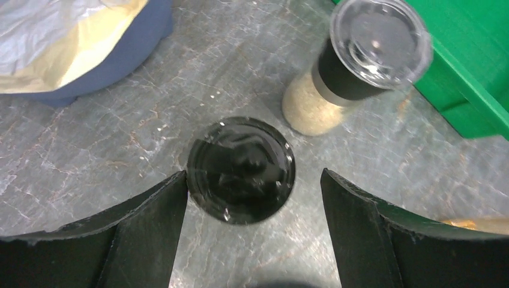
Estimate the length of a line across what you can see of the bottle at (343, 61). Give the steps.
Physical size ≈ 12.4 cm
Edges: (284, 95), (420, 18)
Apparent size = √((420 − 284)² + (95 − 18)²) = 156 px
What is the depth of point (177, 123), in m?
0.252
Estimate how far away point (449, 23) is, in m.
0.323
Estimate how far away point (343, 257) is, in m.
0.111
